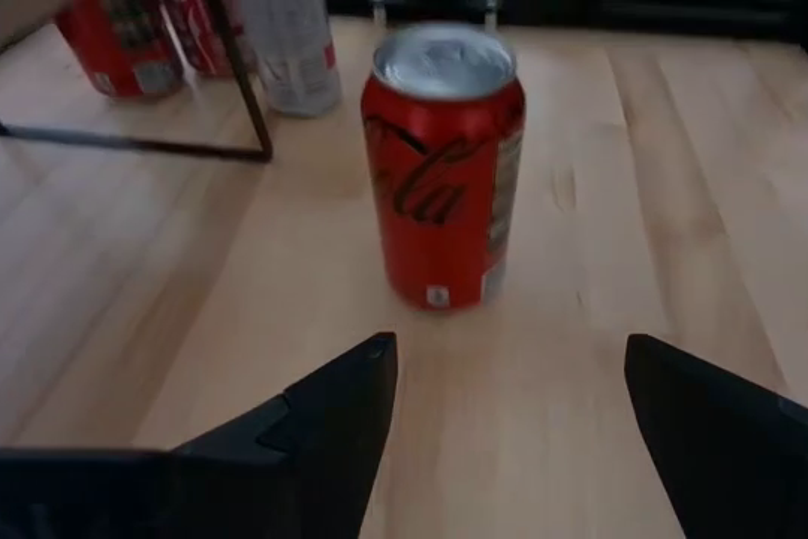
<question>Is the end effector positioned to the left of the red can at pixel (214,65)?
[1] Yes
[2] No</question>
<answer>[2] No</answer>
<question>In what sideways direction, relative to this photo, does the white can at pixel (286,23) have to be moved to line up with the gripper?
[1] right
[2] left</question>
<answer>[1] right</answer>
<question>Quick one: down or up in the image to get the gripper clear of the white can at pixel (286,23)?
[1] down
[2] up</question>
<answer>[1] down</answer>
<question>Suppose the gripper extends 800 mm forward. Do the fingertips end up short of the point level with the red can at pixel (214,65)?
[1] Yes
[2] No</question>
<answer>[2] No</answer>
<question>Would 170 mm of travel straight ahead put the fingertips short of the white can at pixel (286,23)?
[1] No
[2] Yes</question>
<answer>[2] Yes</answer>
